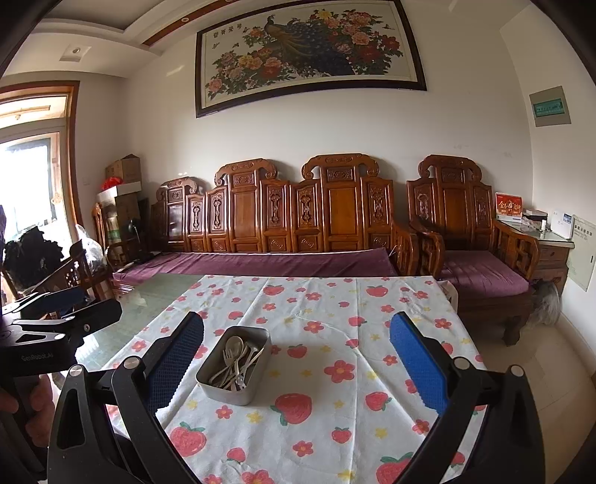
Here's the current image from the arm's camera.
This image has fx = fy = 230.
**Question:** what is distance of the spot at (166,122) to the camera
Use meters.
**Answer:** 1.658

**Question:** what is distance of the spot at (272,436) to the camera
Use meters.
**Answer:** 0.316

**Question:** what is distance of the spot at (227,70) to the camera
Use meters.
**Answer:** 1.381

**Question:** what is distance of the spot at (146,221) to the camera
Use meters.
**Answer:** 1.917

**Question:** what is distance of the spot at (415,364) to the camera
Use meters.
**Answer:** 0.083

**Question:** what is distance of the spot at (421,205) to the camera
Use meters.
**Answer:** 1.359

